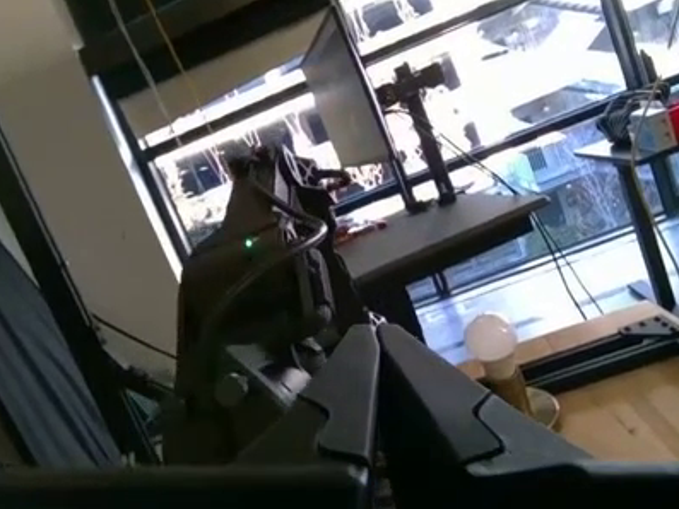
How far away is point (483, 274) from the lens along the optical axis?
143.98 inches

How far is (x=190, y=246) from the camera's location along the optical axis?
12.612 feet

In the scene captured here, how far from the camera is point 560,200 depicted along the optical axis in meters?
3.56

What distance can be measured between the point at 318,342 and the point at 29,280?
335.0cm

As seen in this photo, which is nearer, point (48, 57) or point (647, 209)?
point (647, 209)

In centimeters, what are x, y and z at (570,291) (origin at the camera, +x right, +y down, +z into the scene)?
(127.6, 20.3, 308.0)

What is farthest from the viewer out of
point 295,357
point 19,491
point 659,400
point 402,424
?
point 659,400

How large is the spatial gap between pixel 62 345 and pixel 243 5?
7.584 ft

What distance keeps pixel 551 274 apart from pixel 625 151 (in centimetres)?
123.2

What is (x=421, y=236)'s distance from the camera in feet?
4.07

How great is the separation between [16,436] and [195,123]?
2101 mm

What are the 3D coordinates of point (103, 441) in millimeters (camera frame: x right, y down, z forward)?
(-1340, 1063, 3122)

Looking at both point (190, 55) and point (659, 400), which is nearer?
point (659, 400)

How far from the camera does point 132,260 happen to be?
3.69 m

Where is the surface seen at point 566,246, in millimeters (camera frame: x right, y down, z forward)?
(1478, -50, 3620)

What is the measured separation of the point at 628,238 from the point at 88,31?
12.099 feet

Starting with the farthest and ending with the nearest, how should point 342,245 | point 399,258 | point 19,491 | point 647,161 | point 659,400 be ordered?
point 647,161 > point 342,245 > point 399,258 > point 659,400 > point 19,491

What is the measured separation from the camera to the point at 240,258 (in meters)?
0.30

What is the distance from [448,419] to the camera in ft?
0.22

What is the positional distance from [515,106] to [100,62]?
2.69 meters

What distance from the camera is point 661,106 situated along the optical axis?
2.11 metres

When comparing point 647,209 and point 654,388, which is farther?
point 647,209

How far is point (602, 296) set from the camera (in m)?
2.88
